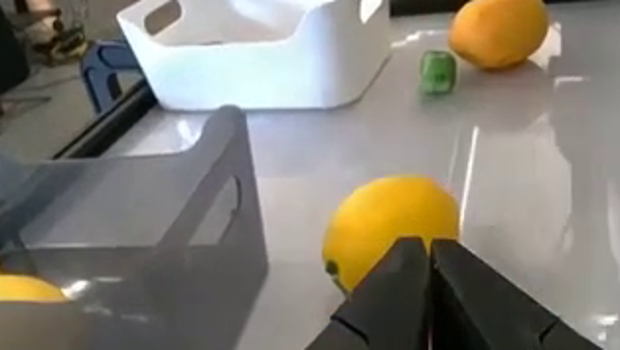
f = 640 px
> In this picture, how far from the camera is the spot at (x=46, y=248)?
38.8 centimetres
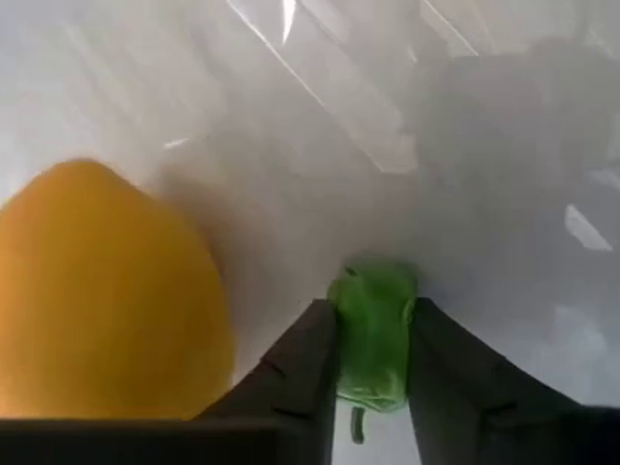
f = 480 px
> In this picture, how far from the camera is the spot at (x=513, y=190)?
10.7 centimetres
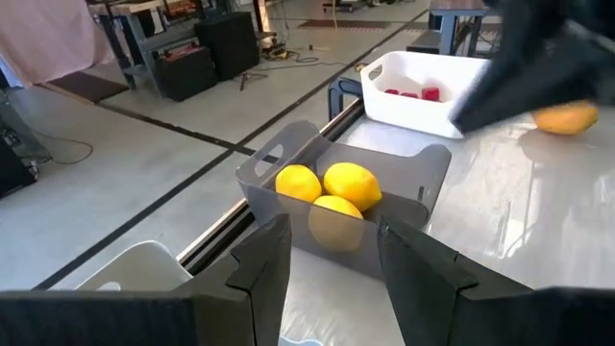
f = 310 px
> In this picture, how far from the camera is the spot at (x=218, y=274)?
6.3 centimetres
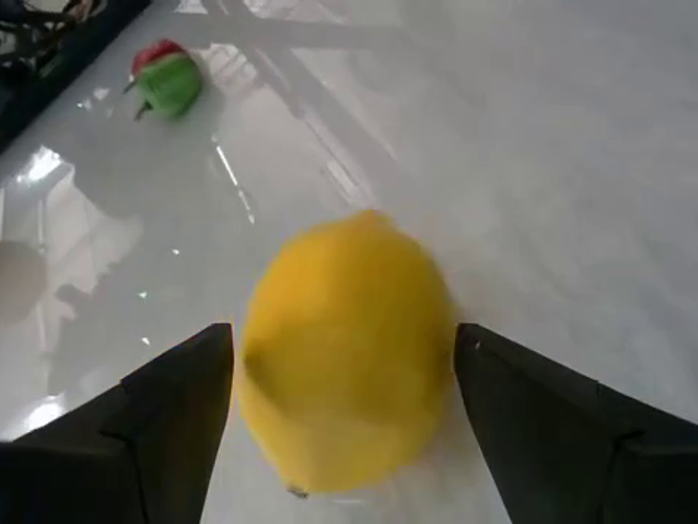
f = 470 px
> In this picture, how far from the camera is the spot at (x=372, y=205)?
17.1 centimetres
